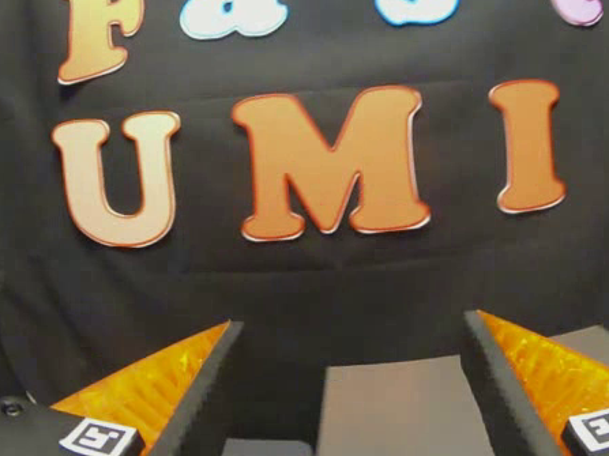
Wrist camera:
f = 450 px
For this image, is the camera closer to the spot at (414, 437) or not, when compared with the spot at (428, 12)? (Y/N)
Y.

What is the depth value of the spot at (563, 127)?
84.5 cm.

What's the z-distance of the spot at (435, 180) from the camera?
86.7 cm.

